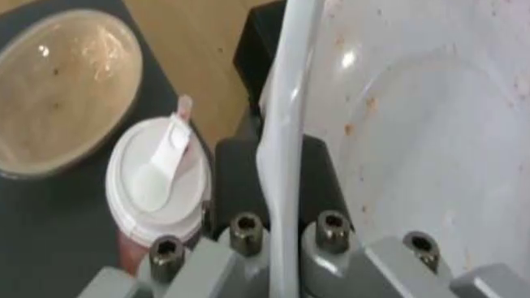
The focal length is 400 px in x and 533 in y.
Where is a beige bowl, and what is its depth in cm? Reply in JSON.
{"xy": [61, 87], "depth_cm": 52.3}
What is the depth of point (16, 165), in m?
0.420
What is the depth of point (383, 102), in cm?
17.8
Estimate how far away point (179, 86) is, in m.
0.606
